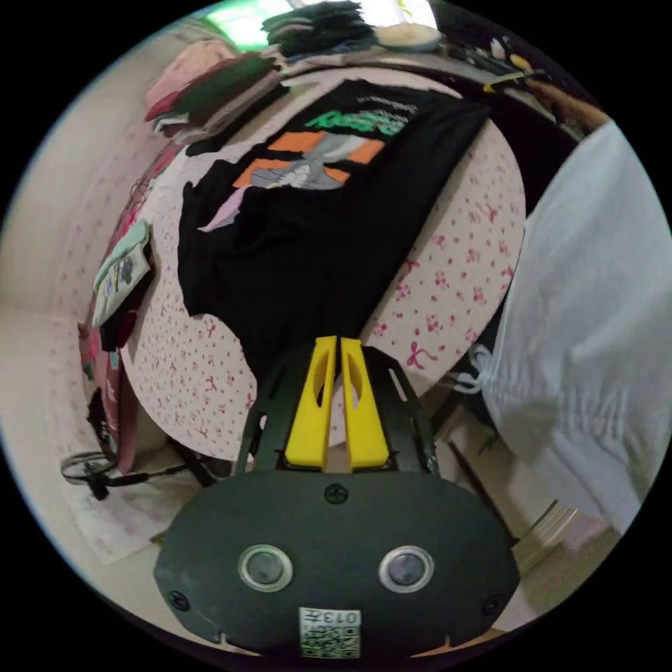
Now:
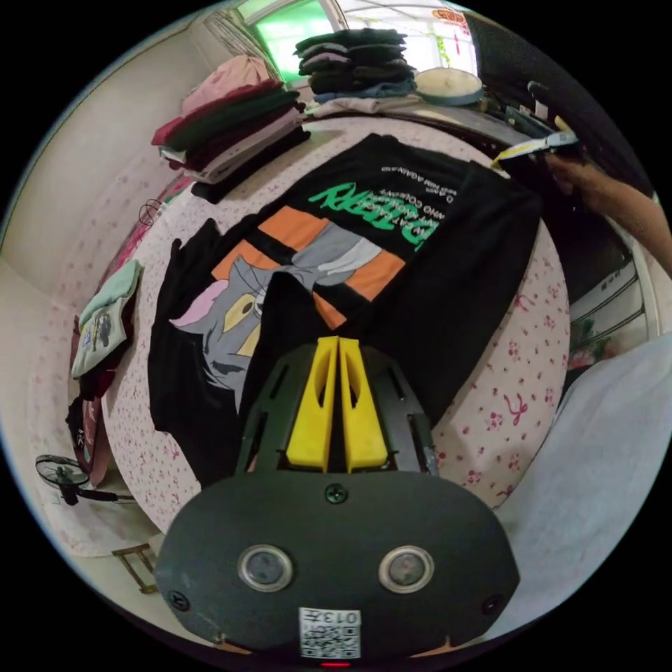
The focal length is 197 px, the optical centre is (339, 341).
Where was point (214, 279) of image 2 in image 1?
[236, 188]
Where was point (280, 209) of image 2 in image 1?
[282, 135]
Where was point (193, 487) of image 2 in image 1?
[230, 352]
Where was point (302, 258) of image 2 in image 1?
[310, 154]
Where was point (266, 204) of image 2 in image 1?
[268, 136]
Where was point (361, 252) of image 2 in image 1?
[353, 142]
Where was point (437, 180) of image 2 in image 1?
[402, 101]
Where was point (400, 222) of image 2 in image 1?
[378, 125]
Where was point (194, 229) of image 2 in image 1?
[203, 172]
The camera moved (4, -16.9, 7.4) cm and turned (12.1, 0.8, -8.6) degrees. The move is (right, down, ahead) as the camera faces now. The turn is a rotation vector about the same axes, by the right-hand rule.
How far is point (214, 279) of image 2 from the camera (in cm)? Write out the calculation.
In image 1: (236, 188)
Lens distortion: too large to triangulate
Depth ≈ 28.6 cm
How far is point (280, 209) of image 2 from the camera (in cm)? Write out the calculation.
In image 1: (282, 135)
Lens distortion: too large to triangulate
Depth ≈ 29.8 cm
